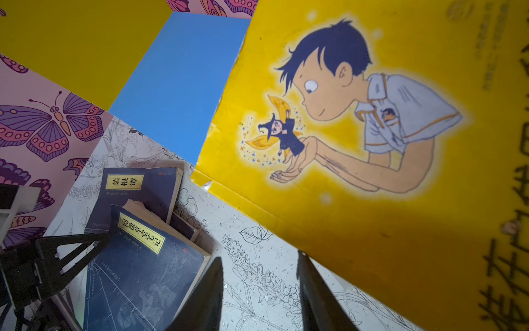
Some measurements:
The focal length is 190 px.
Operator: whats the distance to the worn portrait book seen at (368, 135) from the gripper fingers
Robot: 0.08 m.
